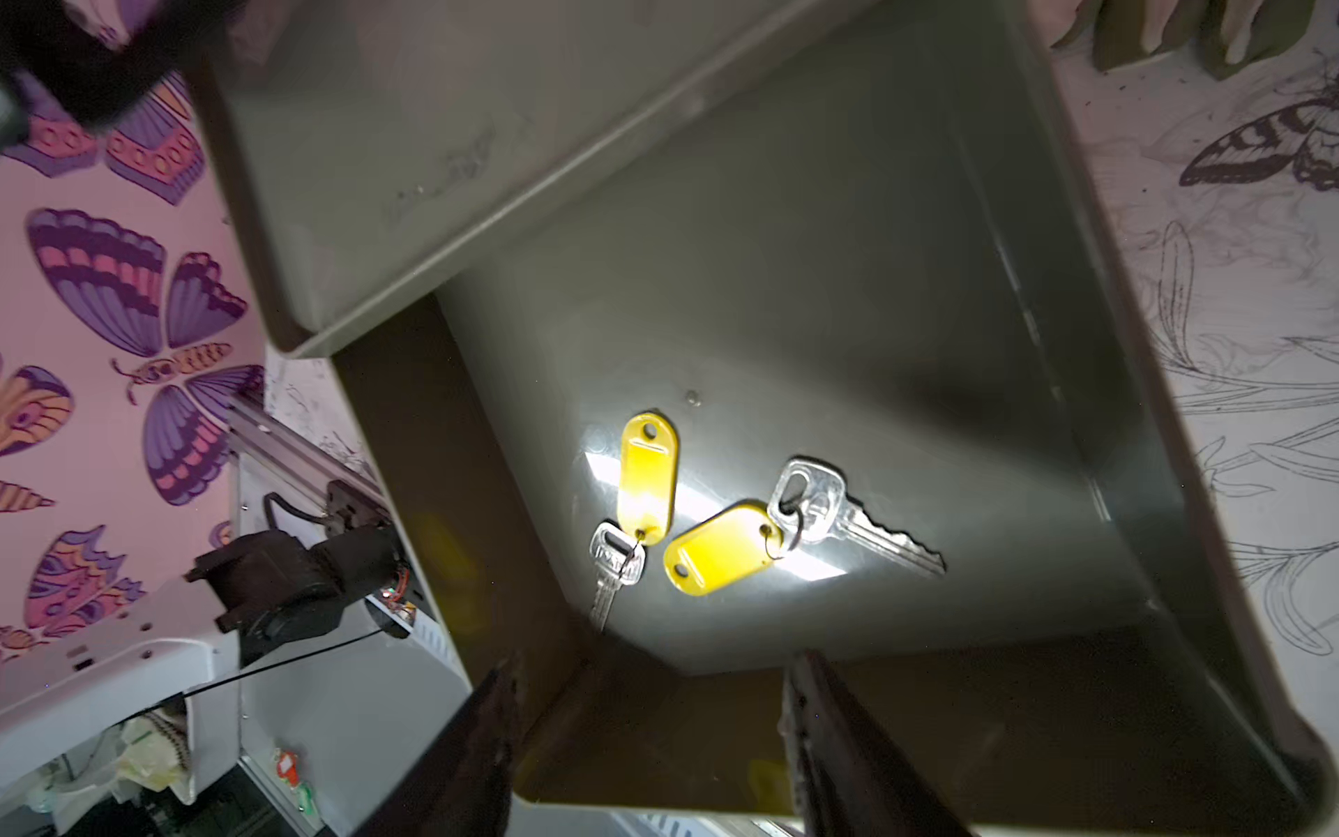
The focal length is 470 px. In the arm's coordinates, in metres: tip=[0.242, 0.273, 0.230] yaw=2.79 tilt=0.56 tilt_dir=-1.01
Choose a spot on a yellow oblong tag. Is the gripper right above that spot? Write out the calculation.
Yellow oblong tag: pixel (722, 550)
Going straight down, the gripper lands at: (759, 539)
Error right in the picture ≈ -0.013 m
Error up in the picture ≈ -0.007 m
Picture right, in the arm's axes = (cos(yaw), sin(yaw)) = (cos(2.79), sin(2.79)) = (-0.939, 0.344)
Picture up, in the arm's axes = (-sin(yaw), cos(yaw)) = (-0.344, -0.939)
Move = error right * picture right + error up * picture up = -0.013 * (-0.939, 0.344) + (-0.007) * (-0.344, -0.939) = (0.015, 0.002) m
New position = tip + move = (0.242, 0.273) + (0.015, 0.002) = (0.257, 0.275) m
Distance to move = sqrt(0.015^2 + 0.002^2) = 0.015 m
Lined up (within 0.02 m)? 0.015 < 0.02, so yes
